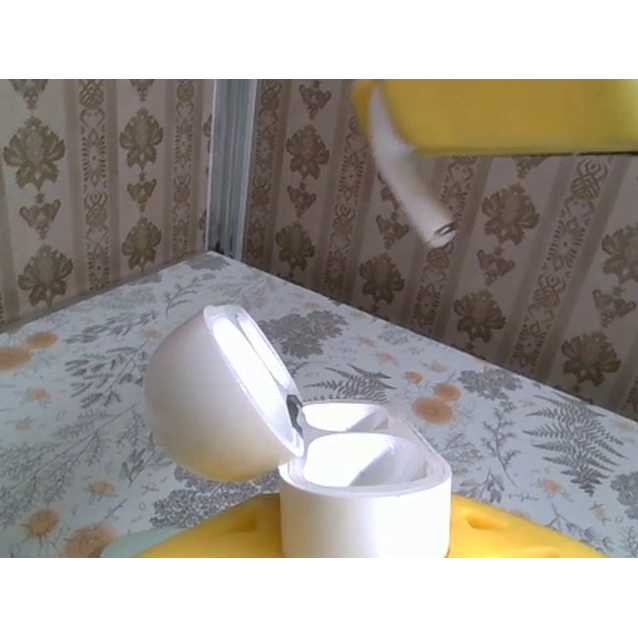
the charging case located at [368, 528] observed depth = 6.3 cm
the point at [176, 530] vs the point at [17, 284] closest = The point at [176, 530]
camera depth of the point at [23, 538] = 39.4 cm
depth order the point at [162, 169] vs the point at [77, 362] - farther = The point at [162, 169]
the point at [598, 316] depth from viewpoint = 65.3 cm
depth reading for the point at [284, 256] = 86.7 cm
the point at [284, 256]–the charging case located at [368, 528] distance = 81.5 cm
